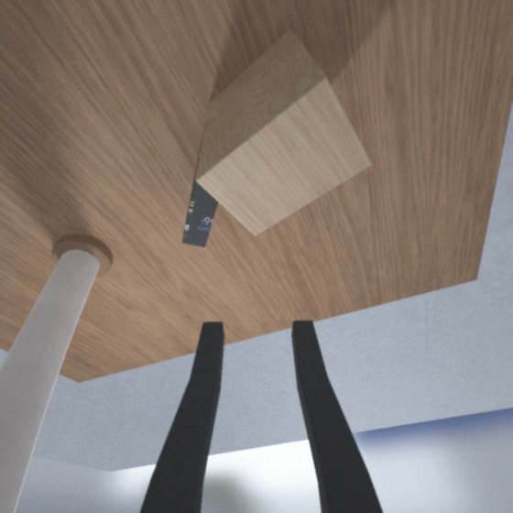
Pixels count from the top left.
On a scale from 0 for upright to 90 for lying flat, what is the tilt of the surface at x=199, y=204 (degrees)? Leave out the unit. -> 90
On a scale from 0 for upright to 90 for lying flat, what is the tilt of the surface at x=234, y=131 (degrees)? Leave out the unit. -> 0
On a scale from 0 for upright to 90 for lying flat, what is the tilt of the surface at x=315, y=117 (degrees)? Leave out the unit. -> 90
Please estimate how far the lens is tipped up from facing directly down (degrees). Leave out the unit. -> 46
